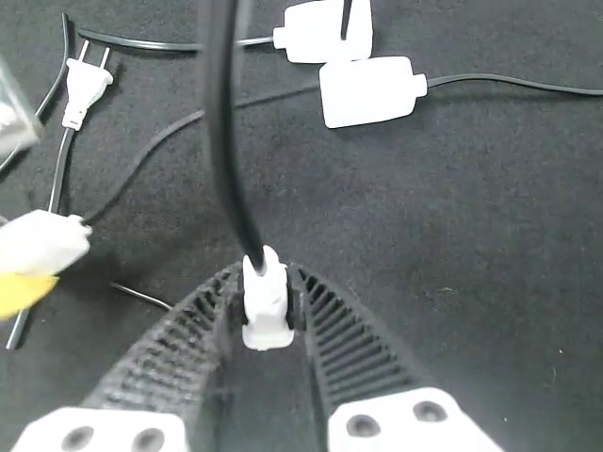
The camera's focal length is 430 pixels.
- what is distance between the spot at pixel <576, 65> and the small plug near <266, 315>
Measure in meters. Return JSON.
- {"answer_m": 0.229}
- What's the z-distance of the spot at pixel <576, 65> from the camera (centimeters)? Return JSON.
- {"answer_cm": 23.6}
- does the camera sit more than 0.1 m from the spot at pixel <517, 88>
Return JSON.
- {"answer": true}
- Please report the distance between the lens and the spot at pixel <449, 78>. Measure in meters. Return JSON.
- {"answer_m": 0.239}
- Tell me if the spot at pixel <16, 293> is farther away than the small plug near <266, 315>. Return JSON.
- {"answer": true}
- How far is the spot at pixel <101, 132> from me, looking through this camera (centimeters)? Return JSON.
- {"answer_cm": 24.9}
